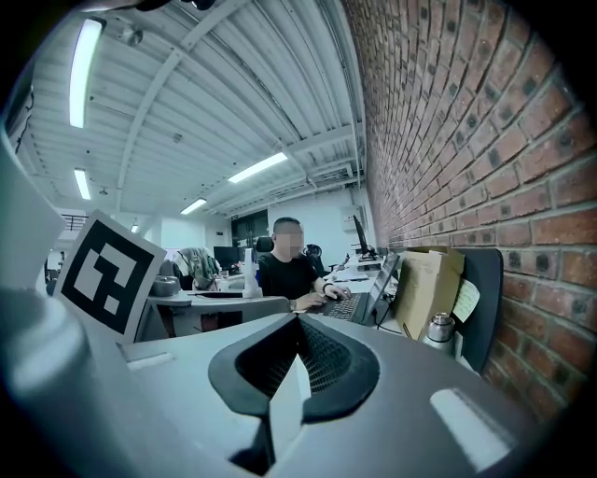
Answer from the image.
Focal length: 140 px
which is deeper point (333, 145) or point (254, 308)
Tell me briefly.
=> I think point (333, 145).
Say whether point (190, 217) is located less than 2 m from the camera that shot this. Yes or no?
=> no
distance from camera to point (329, 114)? Use meters. Round it. Tell me briefly.
=> Roughly 1.6 m from the viewpoint.
Depth of point (279, 207) from the viewer? Use meters. Round it. Tell me briefly.
=> Somewhere near 3.8 m.
what's the real distance point (333, 145) to point (190, 217)
Use meters. Round it. Tell me briefly.
=> Around 3.9 m.
Would you say point (321, 302) sits under 0.4 m away from the camera? Yes or no?
=> no
Distance, point (248, 236) to point (254, 308)? Use meters. Round it. Tell me briefly.
=> Around 4.1 m, point to point.
